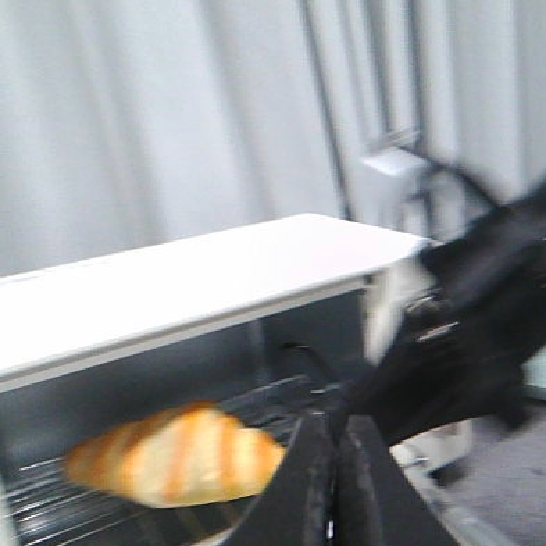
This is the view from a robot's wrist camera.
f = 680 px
(1) open gripper how much for the striped golden bread (inches)? Just the number.
Solution: 2.4
(2) The length of the striped golden bread is what (inches)? Just the number.
Solution: 5.7
